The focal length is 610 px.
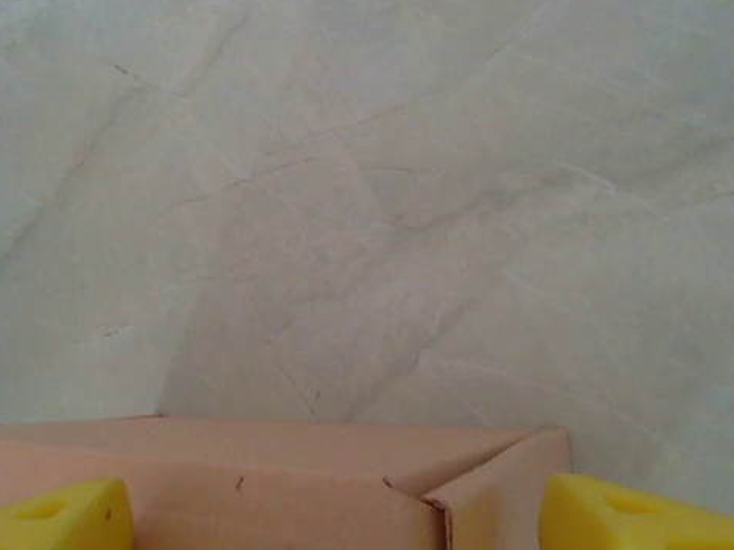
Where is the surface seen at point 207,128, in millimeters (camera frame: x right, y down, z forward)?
(-62, -57, 235)

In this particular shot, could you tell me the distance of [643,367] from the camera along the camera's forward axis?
0.16 m

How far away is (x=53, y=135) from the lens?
10.97 inches

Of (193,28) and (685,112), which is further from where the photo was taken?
(193,28)

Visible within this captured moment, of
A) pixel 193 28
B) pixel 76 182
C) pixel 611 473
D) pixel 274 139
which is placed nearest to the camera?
pixel 611 473

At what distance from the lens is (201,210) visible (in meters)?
0.23

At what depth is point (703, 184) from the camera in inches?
6.25

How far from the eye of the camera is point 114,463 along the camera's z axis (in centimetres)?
9.9

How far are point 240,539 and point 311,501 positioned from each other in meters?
0.01

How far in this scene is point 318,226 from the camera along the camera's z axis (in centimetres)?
20.8

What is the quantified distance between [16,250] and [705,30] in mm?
288

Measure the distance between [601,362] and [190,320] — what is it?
14.5 cm

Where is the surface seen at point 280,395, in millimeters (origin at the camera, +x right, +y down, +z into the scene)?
(-30, 41, 209)

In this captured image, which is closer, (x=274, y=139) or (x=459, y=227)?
(x=459, y=227)

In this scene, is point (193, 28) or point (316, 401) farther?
point (193, 28)

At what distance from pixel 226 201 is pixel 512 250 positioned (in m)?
0.11

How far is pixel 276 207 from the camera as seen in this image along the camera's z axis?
0.22 metres

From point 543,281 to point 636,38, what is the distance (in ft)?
0.23

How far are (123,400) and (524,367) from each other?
0.16 meters

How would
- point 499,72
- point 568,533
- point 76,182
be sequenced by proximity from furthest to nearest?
point 76,182 → point 499,72 → point 568,533

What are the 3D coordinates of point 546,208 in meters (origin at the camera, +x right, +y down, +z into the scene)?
(0.050, -0.019, 0.175)

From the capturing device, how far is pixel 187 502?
0.09m

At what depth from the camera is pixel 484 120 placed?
186mm
